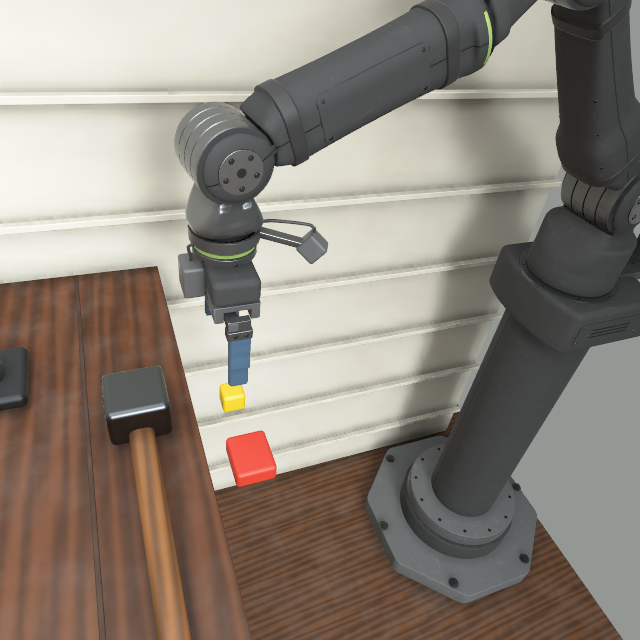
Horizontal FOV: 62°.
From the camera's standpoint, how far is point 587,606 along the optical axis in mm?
1365

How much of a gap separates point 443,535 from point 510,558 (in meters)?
0.205

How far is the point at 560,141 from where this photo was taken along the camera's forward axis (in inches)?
29.40

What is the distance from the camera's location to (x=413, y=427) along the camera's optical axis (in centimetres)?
165.4

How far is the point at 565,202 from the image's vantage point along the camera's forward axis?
0.877 metres

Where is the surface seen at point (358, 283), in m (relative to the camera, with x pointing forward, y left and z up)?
(1.159, -0.083, 0.079)

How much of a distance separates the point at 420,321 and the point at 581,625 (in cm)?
85.4

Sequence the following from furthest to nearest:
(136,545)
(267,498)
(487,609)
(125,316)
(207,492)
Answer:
(267,498) → (487,609) → (125,316) → (207,492) → (136,545)

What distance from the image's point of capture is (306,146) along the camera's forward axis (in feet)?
1.557

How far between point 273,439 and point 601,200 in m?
0.967

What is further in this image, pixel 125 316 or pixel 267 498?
pixel 267 498

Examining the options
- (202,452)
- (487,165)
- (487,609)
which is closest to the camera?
(202,452)

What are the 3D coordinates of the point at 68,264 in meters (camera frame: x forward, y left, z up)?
(0.887, 0.417, 0.092)

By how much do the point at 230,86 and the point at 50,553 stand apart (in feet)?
2.139

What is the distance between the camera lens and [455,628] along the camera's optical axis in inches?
50.74

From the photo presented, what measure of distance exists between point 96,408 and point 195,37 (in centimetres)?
51.9

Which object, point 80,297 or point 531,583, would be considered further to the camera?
point 531,583

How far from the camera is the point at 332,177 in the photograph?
96.0cm

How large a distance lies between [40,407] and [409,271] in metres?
0.761

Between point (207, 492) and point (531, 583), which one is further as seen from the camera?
point (531, 583)

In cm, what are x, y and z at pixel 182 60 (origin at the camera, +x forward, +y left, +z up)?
(74.8, 19.2, 36.2)

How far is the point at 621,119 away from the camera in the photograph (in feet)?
2.238

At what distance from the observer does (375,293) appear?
3.932ft
